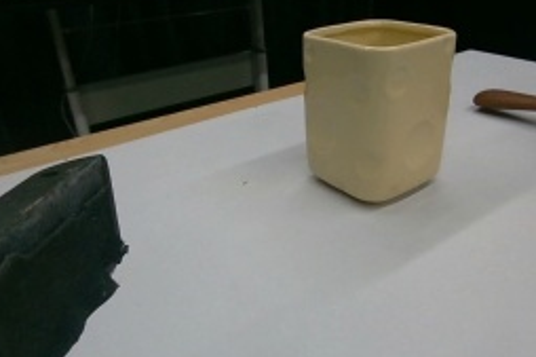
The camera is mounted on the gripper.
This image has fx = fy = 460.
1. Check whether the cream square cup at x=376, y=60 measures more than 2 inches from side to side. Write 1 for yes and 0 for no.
1
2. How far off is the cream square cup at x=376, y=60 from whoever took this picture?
Estimated at 26.9 centimeters.
